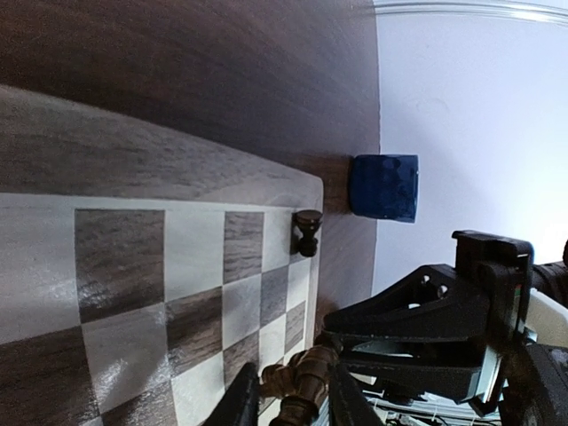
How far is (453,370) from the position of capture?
11.7 centimetres

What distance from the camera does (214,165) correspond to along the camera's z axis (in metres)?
0.107

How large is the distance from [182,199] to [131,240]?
0.023m

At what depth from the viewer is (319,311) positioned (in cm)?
30.7

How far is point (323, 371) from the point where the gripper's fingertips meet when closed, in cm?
2.0

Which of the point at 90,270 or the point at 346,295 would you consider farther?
the point at 346,295

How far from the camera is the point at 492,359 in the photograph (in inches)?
4.49

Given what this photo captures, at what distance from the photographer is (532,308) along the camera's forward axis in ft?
0.360

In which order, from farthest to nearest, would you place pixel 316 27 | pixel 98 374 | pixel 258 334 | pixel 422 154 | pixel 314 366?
1. pixel 422 154
2. pixel 316 27
3. pixel 258 334
4. pixel 314 366
5. pixel 98 374

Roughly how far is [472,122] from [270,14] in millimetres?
551

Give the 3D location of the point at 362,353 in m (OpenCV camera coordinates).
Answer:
(0.036, 0.067, 0.139)

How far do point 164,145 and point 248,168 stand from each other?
4.8cm

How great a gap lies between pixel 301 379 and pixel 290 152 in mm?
159

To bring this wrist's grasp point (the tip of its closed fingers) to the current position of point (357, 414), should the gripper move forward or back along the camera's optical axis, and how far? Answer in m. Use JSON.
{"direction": "back", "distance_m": 0.031}

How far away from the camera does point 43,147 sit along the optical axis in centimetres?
5.0

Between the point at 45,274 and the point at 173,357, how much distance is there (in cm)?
5.5

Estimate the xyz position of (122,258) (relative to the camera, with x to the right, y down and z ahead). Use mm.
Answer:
(-47, 10, 74)

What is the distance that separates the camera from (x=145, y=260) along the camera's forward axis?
0.266 ft

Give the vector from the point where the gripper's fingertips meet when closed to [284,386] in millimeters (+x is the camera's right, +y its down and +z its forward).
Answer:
(-4, 11, 11)

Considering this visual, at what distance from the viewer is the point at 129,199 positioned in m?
0.075

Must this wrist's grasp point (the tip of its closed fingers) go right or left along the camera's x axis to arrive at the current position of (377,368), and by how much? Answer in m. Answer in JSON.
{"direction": "right", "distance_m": 0.041}

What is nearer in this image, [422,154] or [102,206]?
[102,206]

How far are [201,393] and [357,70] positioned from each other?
422 mm

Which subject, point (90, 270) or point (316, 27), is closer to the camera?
point (90, 270)

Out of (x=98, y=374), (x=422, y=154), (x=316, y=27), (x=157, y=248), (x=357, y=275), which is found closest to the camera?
(x=98, y=374)

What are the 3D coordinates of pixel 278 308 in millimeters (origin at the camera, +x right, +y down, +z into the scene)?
(-8, 48, 163)

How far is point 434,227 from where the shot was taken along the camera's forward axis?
0.603 metres
